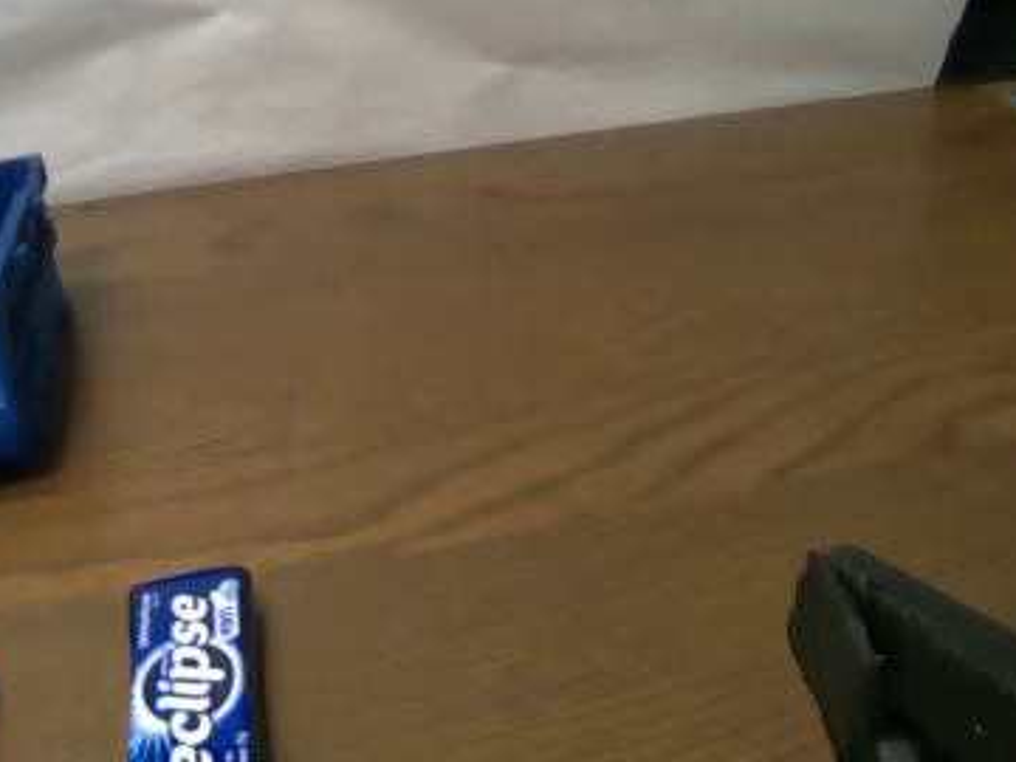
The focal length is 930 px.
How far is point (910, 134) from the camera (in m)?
0.609
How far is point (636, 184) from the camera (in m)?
0.575
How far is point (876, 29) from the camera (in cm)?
64.6
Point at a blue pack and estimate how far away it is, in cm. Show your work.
Location: (193, 692)
Endpoints: (134, 664), (255, 664)
Span in the image = 255 - 134 = 121 px
Physical span ≈ 3.5 cm
Depth = focal length · physical span / span in the image = 930 · 3.5 / 121 = 26.9 cm
